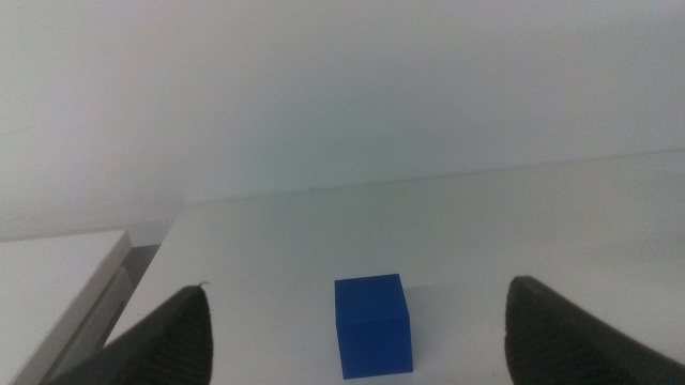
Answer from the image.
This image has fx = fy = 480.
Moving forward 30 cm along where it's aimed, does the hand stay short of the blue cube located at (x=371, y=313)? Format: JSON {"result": false}
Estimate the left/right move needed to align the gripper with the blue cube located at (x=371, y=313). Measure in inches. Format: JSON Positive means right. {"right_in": 0.6}
